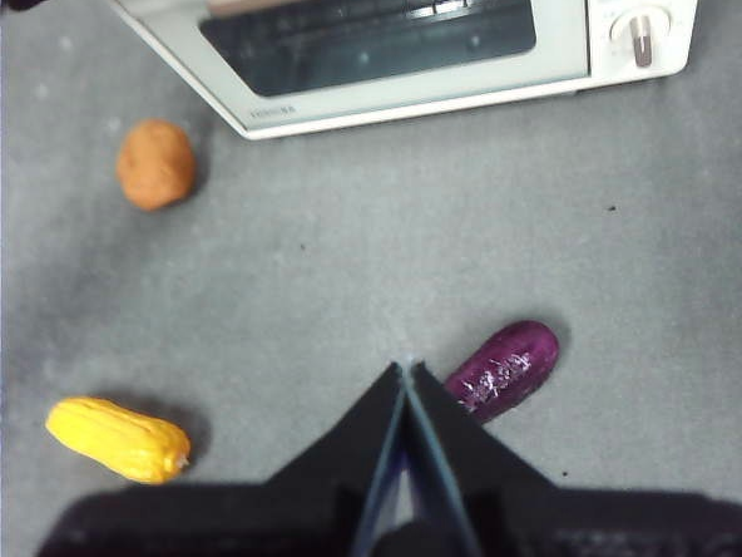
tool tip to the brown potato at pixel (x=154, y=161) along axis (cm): 38
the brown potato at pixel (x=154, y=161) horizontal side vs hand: left
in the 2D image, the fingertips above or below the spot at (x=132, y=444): above
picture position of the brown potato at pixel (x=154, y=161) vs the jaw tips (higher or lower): higher
